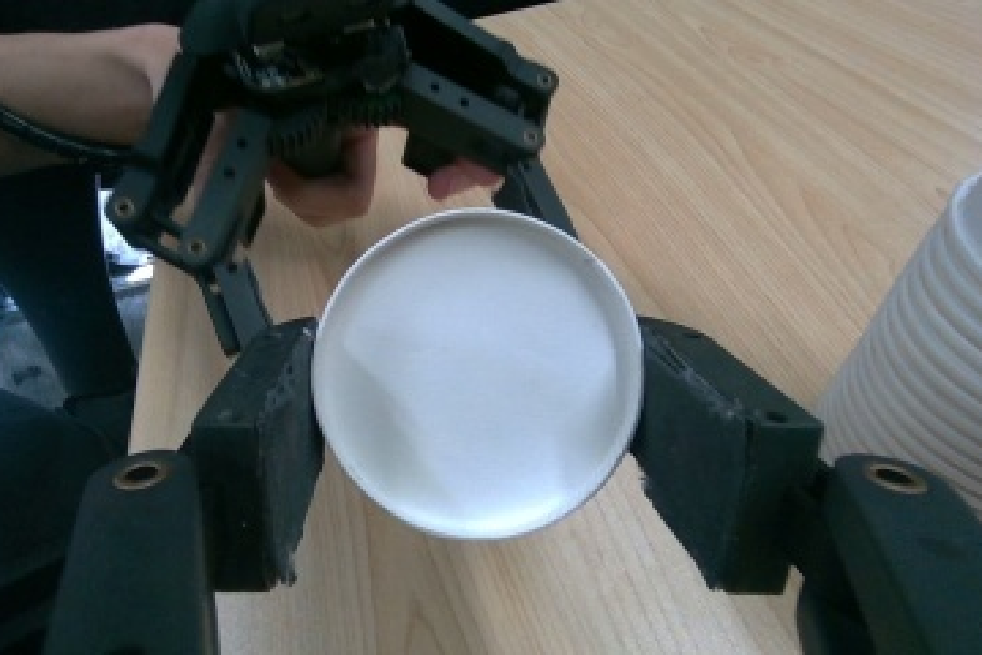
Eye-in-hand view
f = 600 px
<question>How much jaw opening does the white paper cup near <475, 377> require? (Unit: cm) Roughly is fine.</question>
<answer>5 centimetres</answer>
